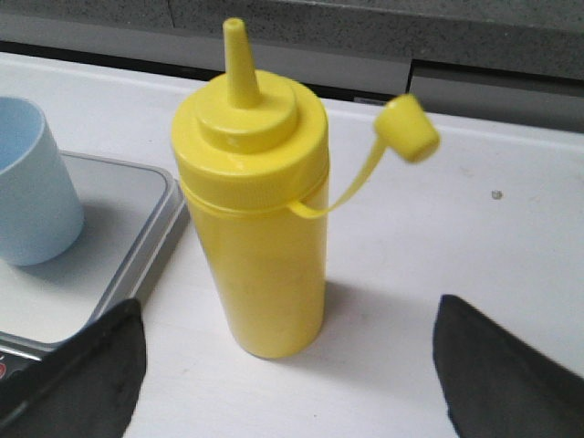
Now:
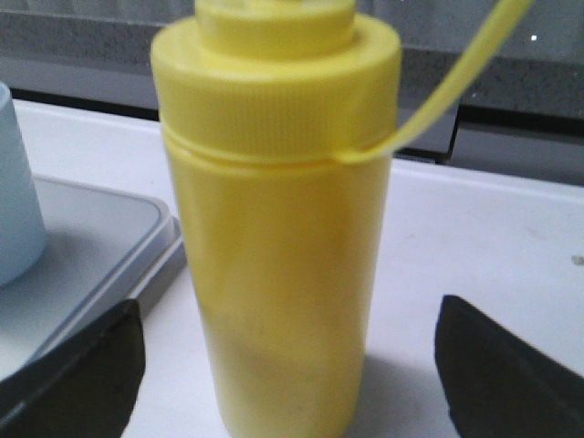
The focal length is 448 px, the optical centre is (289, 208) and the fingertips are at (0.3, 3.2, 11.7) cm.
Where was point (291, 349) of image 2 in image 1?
[272, 300]
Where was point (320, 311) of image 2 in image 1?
[289, 279]
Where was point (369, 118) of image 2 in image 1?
[310, 178]
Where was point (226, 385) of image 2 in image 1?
[232, 317]
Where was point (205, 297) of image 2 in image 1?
[215, 269]
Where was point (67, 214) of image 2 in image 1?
[95, 186]
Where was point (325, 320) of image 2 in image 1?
[293, 283]
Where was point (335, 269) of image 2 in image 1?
[296, 257]
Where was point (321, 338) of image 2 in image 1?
[291, 292]
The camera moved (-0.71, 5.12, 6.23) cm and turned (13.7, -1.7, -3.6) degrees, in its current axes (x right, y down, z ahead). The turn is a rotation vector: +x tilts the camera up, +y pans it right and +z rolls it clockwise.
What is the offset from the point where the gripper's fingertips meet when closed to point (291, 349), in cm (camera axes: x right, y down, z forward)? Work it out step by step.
Same point in image 1: (272, 300)
Lens distortion: small
With the camera's turn undone = (272, 300) rotated by (-13.7, 1.7, 3.6) degrees = (275, 419)
Shift in y = 419 − 349 = 70 px
Pixels from centre = 419 − 208 = 211 px
Depth = (focal length × move down − pixels from centre × move ahead) / shift = (448 × 5.12 − 211 × 6.23) / 70 = (2293.76 − 1314.53) / 70 = 979.23 / 70 = 14.0 cm
Right of the camera = (x − centre x) × depth / focal length = (291 − 289) × 14.0 / 448 = 0.1 cm
Down from the camera = (y − centre y) × depth / focal length = (349 − 208) × 14.0 / 448 = 4.4 cm
Offset = (right, down, depth) − fingertips = (0.1, 4.4, 14.0) − (0.3, 3.2, 11.7) = (-0.2, 1.2, 2.3) cm
Between the fingers? no
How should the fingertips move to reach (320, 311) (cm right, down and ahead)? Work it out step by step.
Same point in image 1: (289, 279)
Lens distortion: small
With the camera's turn undone = (289, 279) rotated by (-13.7, 1.7, 3.6) degrees = (295, 396)
Shift in y = 396 − 311 = 85 px
Pixels from centre = 396 − 208 = 188 px
Depth = (focal length × move down − pixels from centre × move ahead) / shift = (448 × 5.12 − 188 × 6.23) / 85 = (2293.76 − 1171.24) / 85 = 1122.52 / 85 = 13.2 cm
Right of the camera = (x − centre x) × depth / focal length = (320 − 289) × 13.2 / 448 = 0.9 cm
Down from the camera = (y − centre y) × depth / focal length = (311 − 208) × 13.2 / 448 = 3.0 cm
Offset = (right, down, depth) − fingertips = (0.9, 3.0, 13.2) − (0.3, 3.2, 11.7) = (0.6, -0.2, 1.5) cm
Between the fingers? no
